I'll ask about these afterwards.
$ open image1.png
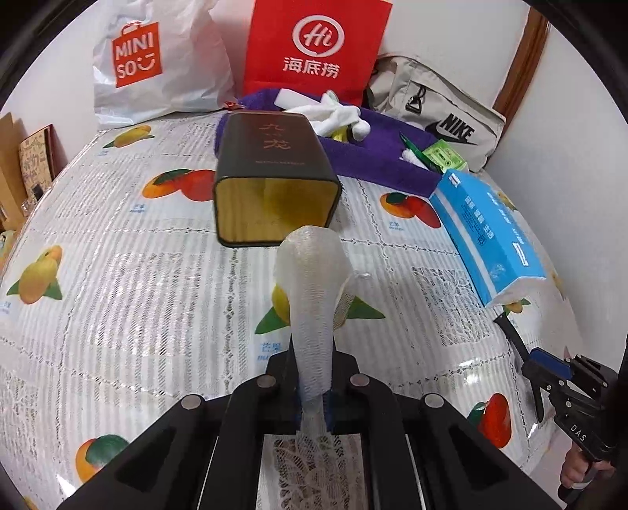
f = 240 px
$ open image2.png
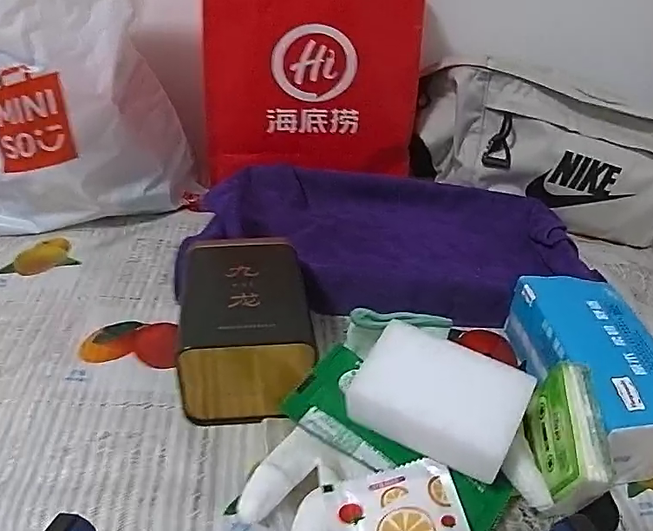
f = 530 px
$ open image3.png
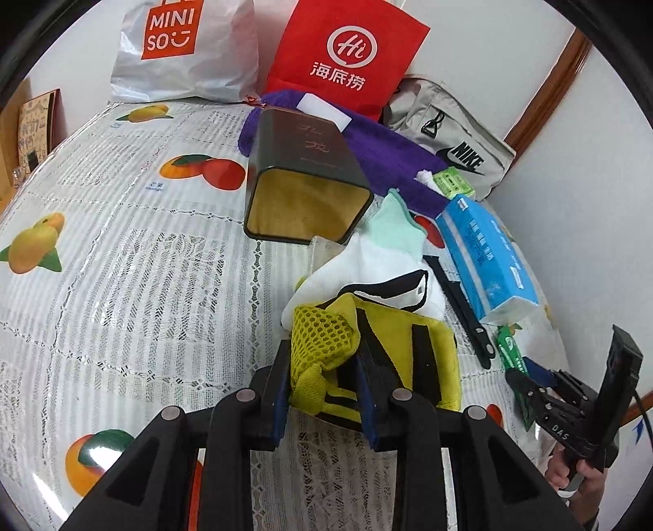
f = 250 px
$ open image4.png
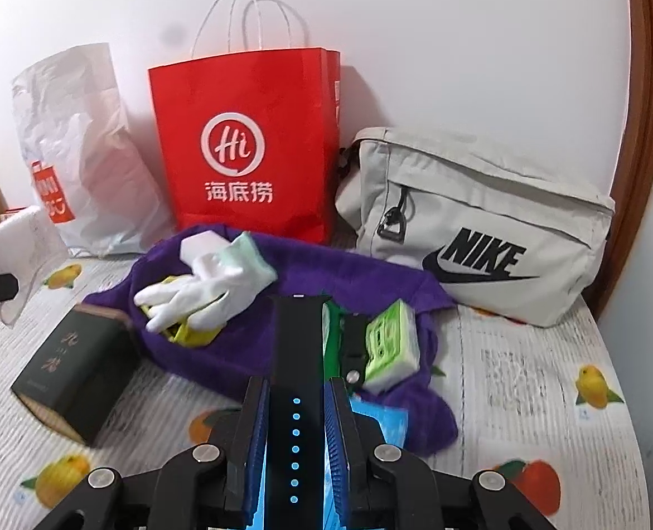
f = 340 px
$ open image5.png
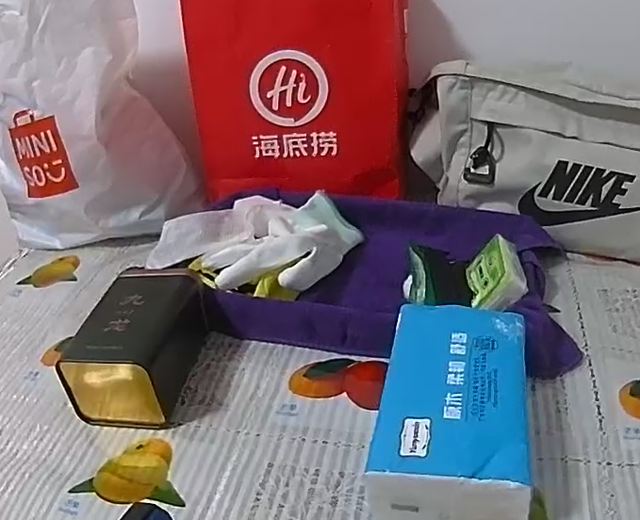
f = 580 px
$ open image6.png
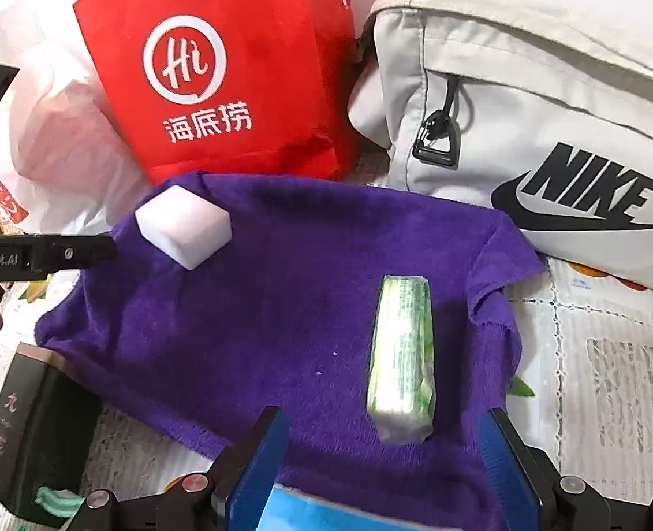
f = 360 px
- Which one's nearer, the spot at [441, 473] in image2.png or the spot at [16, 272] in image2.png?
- the spot at [441, 473] in image2.png
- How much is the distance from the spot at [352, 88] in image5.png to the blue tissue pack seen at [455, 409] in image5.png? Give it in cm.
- 39 centimeters
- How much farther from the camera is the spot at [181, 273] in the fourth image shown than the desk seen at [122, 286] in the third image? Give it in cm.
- 30 centimeters
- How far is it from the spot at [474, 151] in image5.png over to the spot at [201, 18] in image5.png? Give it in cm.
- 32 centimeters
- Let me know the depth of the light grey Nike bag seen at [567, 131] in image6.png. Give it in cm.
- 17 centimeters
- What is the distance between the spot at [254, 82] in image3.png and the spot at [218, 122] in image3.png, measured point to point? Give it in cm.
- 15 centimeters
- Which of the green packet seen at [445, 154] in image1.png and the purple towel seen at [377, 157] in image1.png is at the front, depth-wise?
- the purple towel
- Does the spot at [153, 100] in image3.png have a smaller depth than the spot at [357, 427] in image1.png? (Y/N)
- N
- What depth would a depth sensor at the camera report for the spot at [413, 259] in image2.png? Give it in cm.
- 49 centimeters
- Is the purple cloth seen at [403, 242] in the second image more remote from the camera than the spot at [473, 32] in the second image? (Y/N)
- N
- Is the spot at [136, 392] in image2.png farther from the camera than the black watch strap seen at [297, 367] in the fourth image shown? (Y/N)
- Y
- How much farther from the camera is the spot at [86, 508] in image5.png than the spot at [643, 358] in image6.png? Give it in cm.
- 17 centimeters
